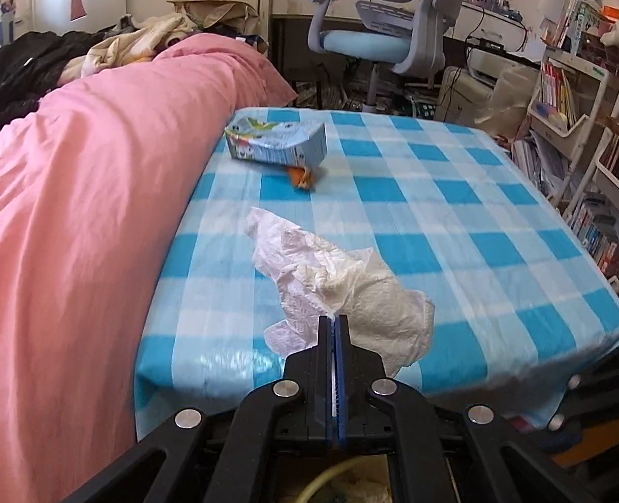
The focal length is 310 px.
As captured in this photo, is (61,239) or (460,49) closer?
(61,239)

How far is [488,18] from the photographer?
0.959 meters

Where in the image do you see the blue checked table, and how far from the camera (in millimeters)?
(430, 200), 353 millimeters

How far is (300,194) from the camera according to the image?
1.124 feet

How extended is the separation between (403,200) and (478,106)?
3.093ft

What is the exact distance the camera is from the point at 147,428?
17.8cm

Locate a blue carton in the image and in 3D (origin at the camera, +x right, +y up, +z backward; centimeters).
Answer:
(277, 142), at (-3.7, 12.3, -34.1)

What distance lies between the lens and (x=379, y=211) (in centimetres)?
33.1

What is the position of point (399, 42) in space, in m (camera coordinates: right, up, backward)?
(0.236, 0.563, -0.684)

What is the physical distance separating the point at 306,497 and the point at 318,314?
26.7 centimetres

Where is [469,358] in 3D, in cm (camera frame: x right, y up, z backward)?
(11.8, -8.1, -20.1)

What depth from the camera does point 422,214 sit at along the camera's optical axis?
332 mm

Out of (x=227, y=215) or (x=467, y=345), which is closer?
(x=467, y=345)

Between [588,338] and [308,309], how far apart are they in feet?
0.930

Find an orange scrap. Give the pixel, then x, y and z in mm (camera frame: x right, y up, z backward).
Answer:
(301, 177), at (-10, 82, -341)

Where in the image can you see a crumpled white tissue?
(343, 282)

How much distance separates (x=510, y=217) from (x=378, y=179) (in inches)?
7.14

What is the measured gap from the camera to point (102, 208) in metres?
0.237

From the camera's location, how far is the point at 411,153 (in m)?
0.441

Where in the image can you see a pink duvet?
[49, 220]

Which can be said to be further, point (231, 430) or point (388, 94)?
point (388, 94)

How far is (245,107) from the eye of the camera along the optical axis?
570mm

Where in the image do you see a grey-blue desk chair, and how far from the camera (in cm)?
(379, 18), 67.7 cm
